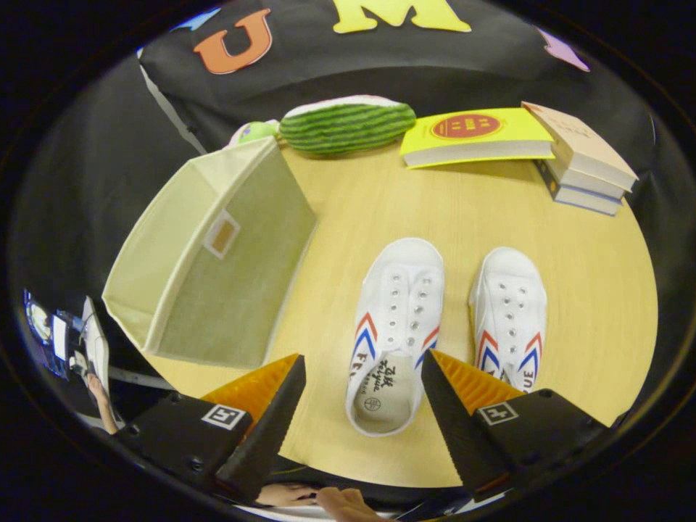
**Question:** Between the beige fabric storage box located at (x=217, y=254) and the watermelon-striped cushion located at (x=347, y=125), how far is it (inches)?
**Answer:** ~14.0 inches.

**Question:** From the camera's point of view, which is nearer: the spot at pixel (x=264, y=384) or the watermelon-striped cushion located at (x=347, y=125)?
**Answer:** The spot at pixel (x=264, y=384).

**Question:** Report the point-to-point distance between the yellow book located at (x=474, y=136) and the spot at pixel (x=280, y=389). Measure in inches.
**Answer:** ~17.4 inches.

**Question:** What's the distance from my viewpoint to the beige fabric storage box located at (x=217, y=254) (inches)?
**Answer:** ~7.5 inches.

